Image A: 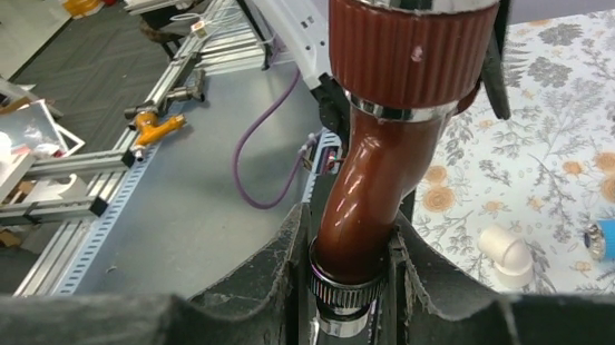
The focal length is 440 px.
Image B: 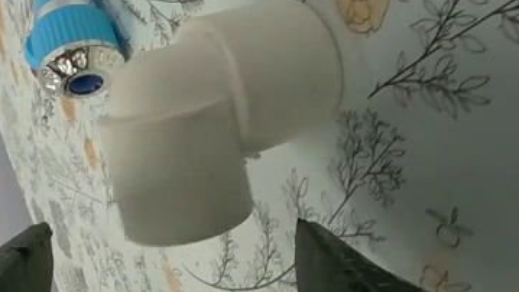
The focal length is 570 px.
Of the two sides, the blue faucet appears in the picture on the left.
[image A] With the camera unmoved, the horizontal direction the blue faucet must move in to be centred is left.
